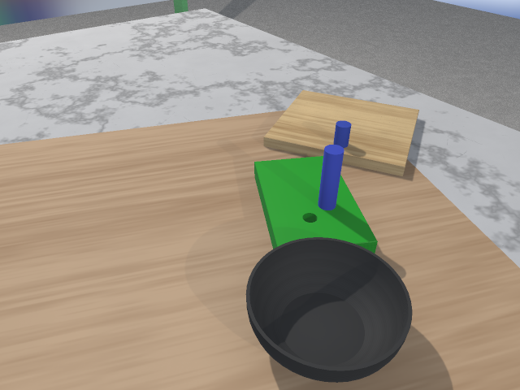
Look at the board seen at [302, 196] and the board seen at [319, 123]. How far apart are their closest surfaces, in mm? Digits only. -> 18
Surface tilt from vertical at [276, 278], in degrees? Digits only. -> 36
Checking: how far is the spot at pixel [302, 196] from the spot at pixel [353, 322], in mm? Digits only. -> 119
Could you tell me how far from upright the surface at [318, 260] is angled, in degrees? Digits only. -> 27
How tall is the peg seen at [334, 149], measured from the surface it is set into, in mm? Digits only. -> 53
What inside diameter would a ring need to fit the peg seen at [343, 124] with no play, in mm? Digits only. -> 15
